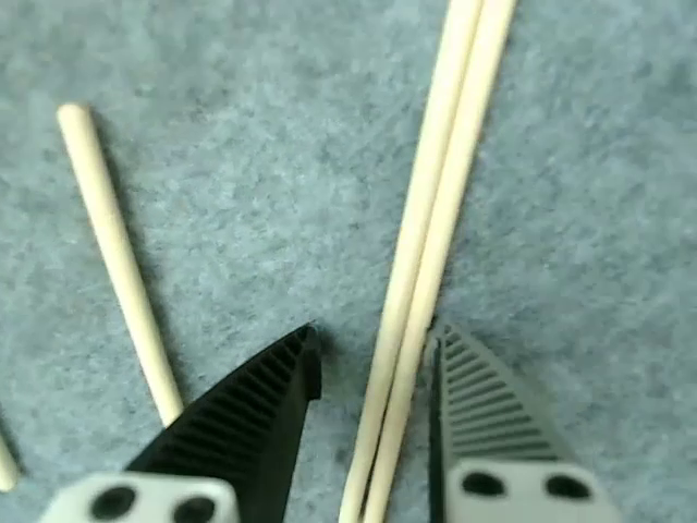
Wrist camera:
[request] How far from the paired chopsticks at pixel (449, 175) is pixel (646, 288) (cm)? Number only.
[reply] 6.0
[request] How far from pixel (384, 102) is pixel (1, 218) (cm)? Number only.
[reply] 9.7
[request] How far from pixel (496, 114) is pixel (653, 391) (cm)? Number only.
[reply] 9.3
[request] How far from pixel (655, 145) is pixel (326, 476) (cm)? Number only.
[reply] 12.9
